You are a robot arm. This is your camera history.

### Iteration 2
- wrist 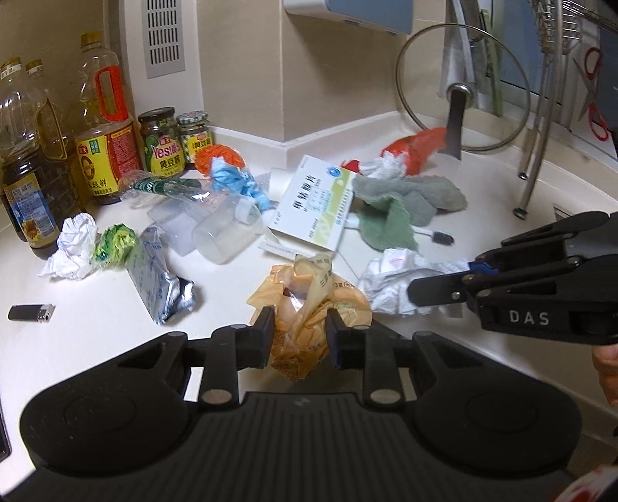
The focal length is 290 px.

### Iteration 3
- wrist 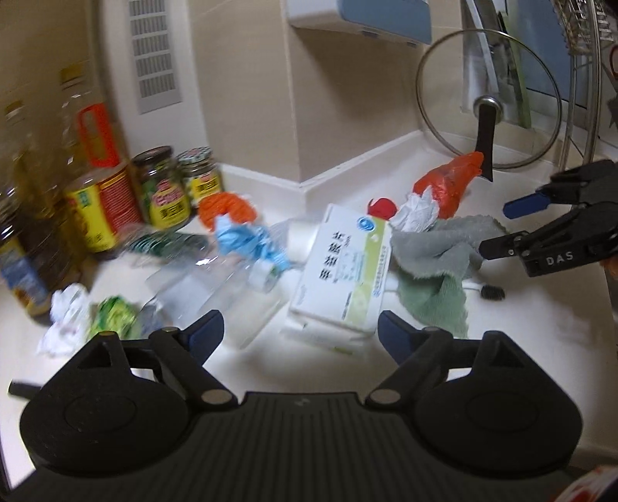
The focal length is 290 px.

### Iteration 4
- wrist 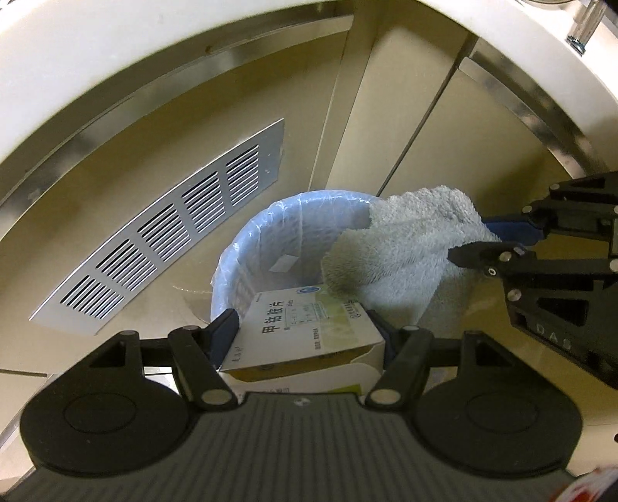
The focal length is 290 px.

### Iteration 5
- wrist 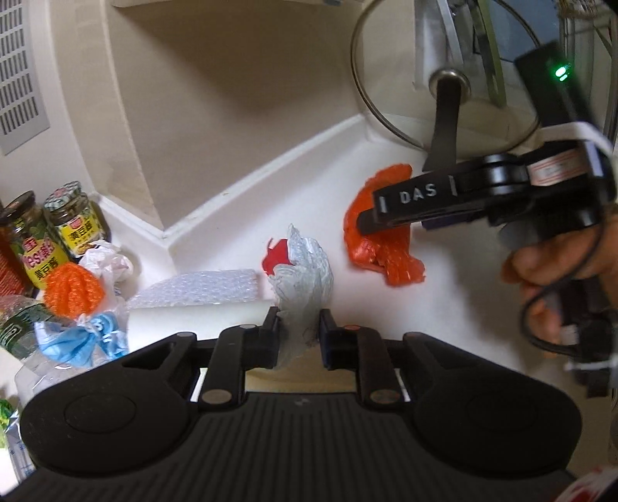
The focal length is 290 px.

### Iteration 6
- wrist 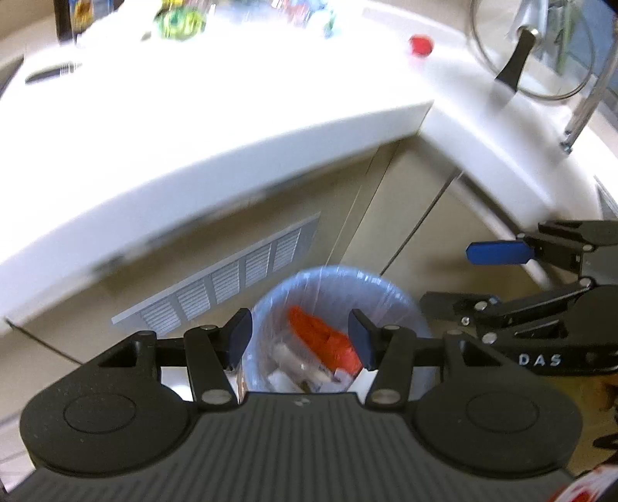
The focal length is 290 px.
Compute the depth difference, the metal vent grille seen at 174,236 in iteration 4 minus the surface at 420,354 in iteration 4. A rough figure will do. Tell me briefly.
by 12cm

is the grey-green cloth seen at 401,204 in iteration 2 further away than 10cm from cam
yes

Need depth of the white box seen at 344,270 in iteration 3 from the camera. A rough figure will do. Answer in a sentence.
The white box seen at 344,270 in iteration 3 sits about 24cm away.

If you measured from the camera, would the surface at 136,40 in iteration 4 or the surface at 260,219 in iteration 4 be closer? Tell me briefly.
Looks like the surface at 136,40 in iteration 4.

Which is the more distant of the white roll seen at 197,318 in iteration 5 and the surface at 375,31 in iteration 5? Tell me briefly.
Farther: the surface at 375,31 in iteration 5

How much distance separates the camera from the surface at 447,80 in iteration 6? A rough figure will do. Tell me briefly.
About 29cm from the camera.

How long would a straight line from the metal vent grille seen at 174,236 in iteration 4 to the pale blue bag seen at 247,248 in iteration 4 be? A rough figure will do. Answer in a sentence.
It's about 8cm.

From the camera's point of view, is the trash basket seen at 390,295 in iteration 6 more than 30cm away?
yes

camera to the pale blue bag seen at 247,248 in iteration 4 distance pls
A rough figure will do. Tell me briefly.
27cm from the camera.

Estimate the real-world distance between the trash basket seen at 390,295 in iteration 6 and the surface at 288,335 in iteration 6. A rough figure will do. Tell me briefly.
About 16cm.

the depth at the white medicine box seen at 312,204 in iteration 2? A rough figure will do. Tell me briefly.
Roughly 30cm from the viewpoint.

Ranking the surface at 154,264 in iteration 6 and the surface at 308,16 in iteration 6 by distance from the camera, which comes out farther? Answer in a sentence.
The surface at 308,16 in iteration 6 lies farther out.

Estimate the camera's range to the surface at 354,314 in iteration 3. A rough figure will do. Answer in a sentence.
The surface at 354,314 in iteration 3 sits about 22cm away.

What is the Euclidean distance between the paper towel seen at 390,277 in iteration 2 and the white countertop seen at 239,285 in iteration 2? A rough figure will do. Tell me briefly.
Estimated: 15cm.

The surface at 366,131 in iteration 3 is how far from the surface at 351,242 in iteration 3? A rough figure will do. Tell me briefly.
Roughly 27cm.

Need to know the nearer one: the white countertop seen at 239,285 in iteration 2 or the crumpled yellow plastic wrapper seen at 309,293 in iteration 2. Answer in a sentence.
The nearer one is the crumpled yellow plastic wrapper.

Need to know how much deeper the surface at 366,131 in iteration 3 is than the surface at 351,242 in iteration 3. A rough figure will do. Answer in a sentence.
It's 19cm farther away.

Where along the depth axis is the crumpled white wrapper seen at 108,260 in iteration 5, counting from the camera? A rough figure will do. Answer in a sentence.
The depth is 24cm.

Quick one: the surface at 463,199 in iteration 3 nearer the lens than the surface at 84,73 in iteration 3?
no

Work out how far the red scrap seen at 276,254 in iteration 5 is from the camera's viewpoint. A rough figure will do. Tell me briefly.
About 26cm.

